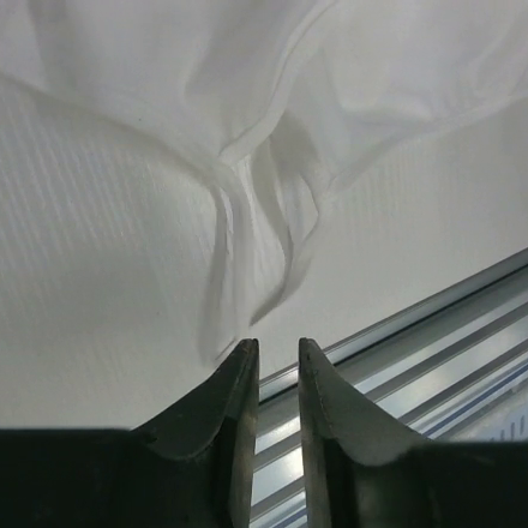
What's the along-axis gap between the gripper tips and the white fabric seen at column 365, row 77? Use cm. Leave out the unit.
12.2
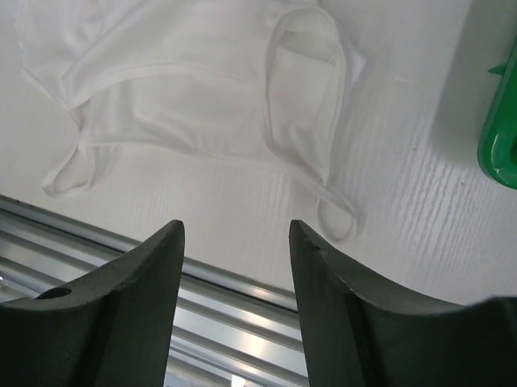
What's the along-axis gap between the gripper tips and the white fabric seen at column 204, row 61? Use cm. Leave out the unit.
16.4
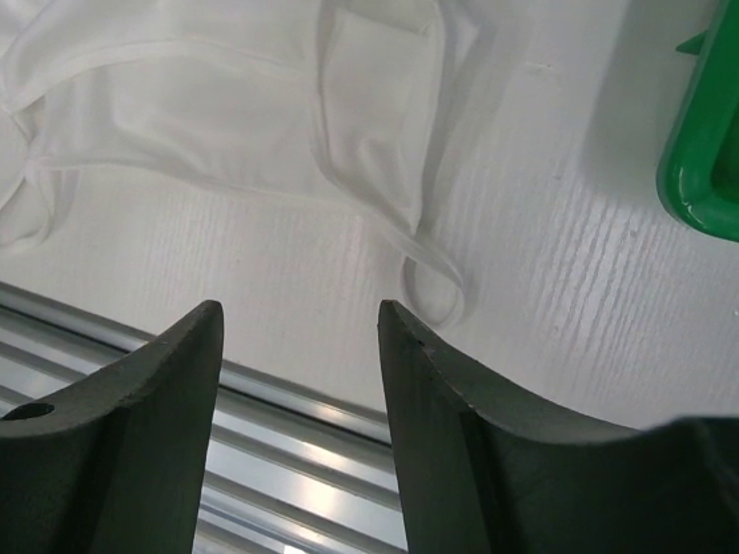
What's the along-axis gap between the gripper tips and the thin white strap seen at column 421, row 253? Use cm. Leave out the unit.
7.1
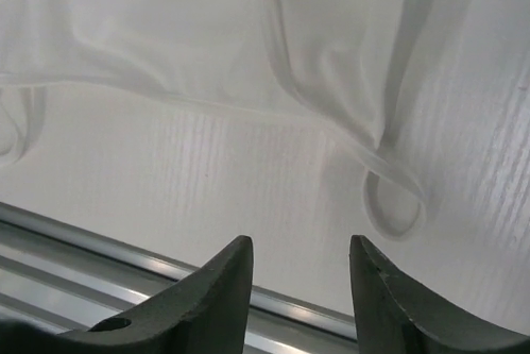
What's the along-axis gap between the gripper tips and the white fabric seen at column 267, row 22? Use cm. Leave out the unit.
10.4
